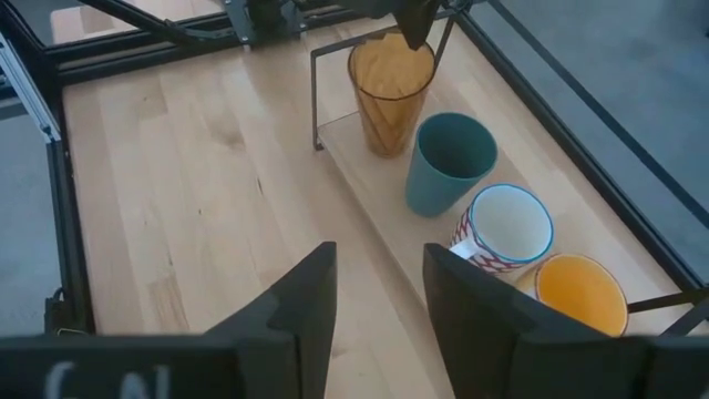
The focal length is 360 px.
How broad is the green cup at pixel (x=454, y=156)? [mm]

81 mm

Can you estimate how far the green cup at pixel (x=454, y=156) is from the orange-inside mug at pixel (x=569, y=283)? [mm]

181 mm

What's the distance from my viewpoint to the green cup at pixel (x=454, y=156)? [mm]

422 mm

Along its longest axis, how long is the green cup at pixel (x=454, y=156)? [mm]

120 mm

